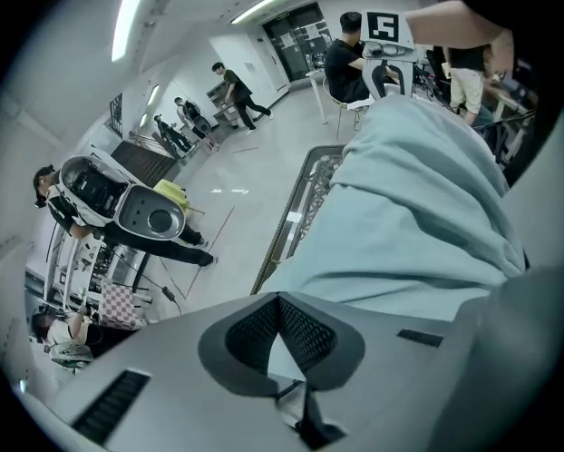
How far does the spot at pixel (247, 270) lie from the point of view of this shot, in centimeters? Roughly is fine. Around 112 centimeters.
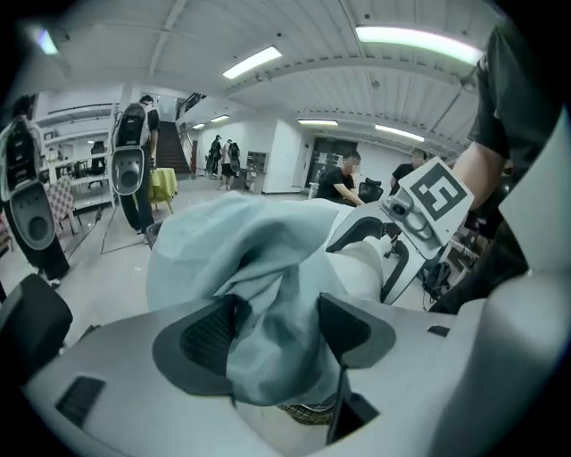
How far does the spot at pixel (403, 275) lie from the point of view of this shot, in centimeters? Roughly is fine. Around 12 centimeters.
